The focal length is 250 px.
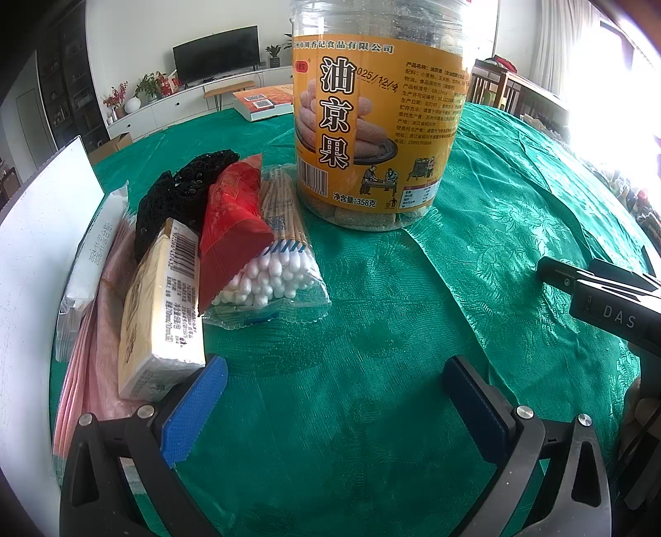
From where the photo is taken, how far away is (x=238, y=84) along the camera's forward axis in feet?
5.793

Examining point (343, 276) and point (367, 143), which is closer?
point (367, 143)

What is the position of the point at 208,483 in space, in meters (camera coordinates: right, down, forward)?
(-0.059, 0.093, 0.081)

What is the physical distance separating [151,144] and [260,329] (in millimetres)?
454

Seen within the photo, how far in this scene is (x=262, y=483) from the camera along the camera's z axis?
3.34 inches

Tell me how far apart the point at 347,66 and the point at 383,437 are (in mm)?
172

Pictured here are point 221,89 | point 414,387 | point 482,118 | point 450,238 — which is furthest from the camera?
point 221,89

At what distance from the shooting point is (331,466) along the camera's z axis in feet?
0.299

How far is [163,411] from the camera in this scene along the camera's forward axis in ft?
0.202

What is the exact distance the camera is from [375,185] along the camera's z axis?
0.465 ft

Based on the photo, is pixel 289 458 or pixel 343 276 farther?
pixel 343 276

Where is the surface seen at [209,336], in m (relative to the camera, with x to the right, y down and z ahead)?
(-0.069, 0.029, 0.127)

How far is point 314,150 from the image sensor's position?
5.41 inches

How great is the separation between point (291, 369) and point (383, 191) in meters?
0.112

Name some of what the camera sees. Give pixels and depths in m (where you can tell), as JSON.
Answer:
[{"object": "white board", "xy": [37, 248]}, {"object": "white wipes pack", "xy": [95, 256]}, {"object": "red packet", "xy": [231, 231], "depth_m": 0.102}, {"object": "yellow tissue pack", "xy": [161, 314], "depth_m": 0.082}, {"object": "green tablecloth", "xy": [372, 331], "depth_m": 0.131}, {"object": "orange label", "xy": [372, 124], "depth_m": 0.110}]

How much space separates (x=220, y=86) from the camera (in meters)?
1.770

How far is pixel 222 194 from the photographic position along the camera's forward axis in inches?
4.72

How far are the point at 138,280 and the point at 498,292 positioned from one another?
213 mm
